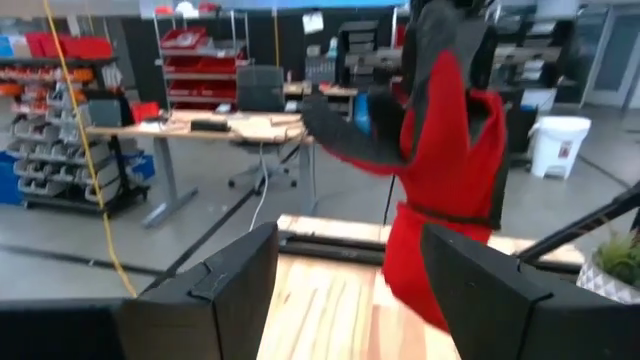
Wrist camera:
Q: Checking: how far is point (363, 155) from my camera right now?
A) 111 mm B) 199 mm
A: B
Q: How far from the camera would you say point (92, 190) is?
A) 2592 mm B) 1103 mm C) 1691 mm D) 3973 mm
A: A
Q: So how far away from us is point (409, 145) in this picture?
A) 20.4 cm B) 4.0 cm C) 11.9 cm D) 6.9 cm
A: A
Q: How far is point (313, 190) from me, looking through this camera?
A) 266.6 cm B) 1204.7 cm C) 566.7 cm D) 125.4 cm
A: A
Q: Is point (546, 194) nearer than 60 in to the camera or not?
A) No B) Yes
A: A
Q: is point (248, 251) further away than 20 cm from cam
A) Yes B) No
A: B
